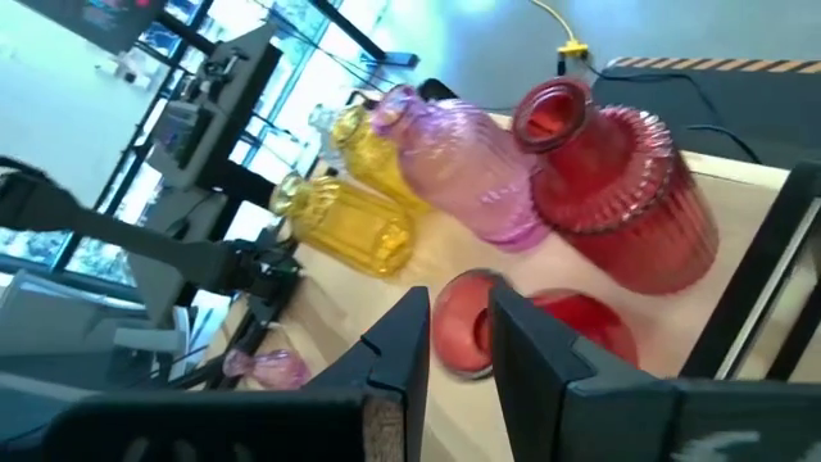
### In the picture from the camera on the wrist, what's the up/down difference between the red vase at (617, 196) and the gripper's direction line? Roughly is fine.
15 mm up

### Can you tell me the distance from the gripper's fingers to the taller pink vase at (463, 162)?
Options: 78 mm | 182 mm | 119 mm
119 mm

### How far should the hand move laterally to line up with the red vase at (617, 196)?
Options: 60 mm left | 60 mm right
60 mm right

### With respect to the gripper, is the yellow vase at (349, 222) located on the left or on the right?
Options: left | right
left

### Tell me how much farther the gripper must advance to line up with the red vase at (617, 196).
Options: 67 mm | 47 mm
47 mm

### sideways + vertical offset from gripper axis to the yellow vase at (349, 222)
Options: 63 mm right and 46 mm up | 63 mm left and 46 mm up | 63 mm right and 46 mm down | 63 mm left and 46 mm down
63 mm left and 46 mm down

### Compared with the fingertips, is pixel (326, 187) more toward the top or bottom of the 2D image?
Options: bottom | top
top

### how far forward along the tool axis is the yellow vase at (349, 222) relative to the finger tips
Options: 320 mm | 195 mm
195 mm

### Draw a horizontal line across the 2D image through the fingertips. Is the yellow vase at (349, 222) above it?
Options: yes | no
yes

